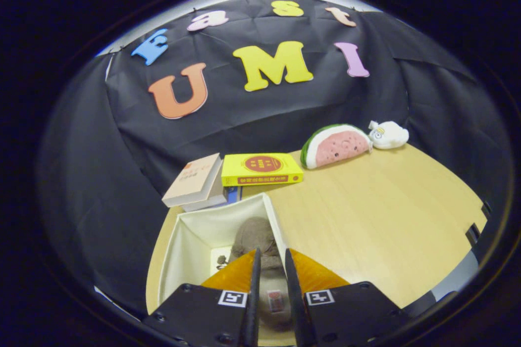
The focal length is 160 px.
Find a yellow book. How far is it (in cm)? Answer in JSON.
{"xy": [251, 169], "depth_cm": 52.3}
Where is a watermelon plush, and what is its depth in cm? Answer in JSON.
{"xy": [339, 141], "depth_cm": 54.3}
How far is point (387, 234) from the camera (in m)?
0.283
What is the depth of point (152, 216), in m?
0.719
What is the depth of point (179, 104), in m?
0.610
